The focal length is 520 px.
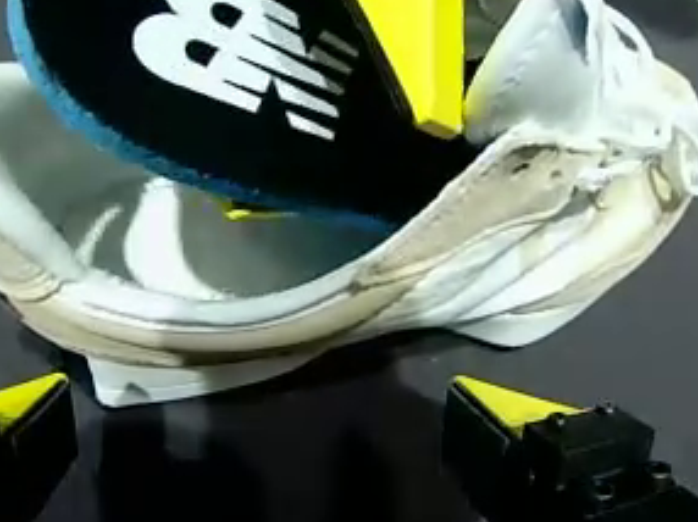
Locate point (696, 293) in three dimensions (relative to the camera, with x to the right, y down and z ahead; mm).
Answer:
(181, 22, 224)

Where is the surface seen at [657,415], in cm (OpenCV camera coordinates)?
(14.3, 7.4, 20.0)

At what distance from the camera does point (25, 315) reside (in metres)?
0.094

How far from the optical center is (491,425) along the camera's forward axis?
0.095 meters

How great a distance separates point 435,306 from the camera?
128 millimetres

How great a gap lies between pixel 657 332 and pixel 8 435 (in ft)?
0.815

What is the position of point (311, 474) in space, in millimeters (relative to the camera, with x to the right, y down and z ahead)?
(-12, 76, 173)

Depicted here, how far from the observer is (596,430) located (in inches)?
3.12

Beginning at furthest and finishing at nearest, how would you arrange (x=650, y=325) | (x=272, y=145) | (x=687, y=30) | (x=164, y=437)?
(x=687, y=30) > (x=650, y=325) > (x=164, y=437) > (x=272, y=145)

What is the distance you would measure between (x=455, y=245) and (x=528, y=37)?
47 millimetres

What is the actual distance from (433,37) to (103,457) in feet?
0.557

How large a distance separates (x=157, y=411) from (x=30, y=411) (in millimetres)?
97

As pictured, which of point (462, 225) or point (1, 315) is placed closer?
point (462, 225)

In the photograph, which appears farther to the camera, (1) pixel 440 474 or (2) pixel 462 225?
(1) pixel 440 474

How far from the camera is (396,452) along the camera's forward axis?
0.180m

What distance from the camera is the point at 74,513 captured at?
5.99 inches

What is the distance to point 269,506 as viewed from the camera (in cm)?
16.7

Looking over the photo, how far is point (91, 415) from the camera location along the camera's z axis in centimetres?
16.5

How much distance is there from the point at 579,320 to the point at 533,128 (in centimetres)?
14.7

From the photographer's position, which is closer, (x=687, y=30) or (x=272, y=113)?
(x=272, y=113)

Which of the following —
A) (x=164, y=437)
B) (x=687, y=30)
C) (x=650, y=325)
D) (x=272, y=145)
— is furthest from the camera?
(x=687, y=30)

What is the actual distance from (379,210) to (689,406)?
0.691 ft

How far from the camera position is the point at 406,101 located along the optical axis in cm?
7.4
